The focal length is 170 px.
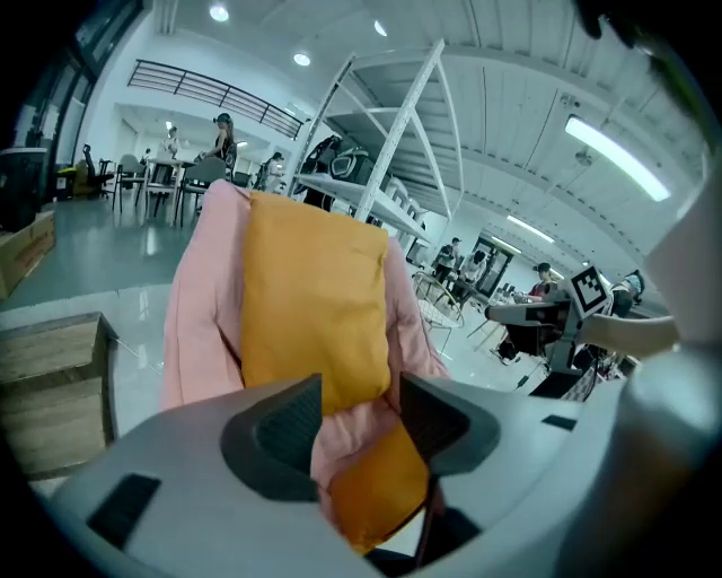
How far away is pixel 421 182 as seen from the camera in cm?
131.9

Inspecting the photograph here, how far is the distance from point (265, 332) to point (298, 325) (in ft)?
0.190

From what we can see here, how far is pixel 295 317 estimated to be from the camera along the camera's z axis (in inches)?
11.32

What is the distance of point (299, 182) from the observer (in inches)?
35.41

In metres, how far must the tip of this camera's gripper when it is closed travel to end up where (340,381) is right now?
0.259

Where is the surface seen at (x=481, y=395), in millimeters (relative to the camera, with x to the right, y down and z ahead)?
(49, 43, 54)

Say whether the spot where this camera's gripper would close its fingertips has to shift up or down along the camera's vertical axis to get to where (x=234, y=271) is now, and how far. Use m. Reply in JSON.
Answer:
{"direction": "up", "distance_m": 0.089}

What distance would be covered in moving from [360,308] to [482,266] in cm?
331.5

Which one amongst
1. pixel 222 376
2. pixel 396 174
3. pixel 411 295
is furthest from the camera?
pixel 396 174

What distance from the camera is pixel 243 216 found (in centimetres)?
30.3

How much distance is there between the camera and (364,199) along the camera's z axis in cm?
62.6

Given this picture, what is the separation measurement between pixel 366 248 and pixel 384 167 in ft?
1.415

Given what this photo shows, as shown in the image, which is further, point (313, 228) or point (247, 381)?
point (313, 228)

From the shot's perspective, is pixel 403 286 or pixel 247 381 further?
pixel 403 286

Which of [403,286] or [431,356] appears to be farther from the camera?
[403,286]

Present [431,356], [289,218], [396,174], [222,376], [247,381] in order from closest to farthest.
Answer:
[222,376]
[247,381]
[289,218]
[431,356]
[396,174]

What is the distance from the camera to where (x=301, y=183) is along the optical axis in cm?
91.9

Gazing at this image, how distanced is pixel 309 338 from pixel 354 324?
0.100m

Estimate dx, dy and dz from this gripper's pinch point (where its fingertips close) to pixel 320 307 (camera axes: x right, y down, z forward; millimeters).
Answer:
(-82, -21, 204)

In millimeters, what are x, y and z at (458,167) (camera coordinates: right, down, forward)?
(990, -1240, 1357)

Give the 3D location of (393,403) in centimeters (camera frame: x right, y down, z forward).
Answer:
(9.6, 32.8, 43.8)

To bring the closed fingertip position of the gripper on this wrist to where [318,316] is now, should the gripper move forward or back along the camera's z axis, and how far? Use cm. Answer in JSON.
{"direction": "forward", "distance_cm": 20.0}

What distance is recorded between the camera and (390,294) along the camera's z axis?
542 mm

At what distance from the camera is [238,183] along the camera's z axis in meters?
3.585

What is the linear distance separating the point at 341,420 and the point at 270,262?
0.433 meters

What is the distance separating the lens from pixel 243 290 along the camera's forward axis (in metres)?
0.292

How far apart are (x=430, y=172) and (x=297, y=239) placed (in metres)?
1.226
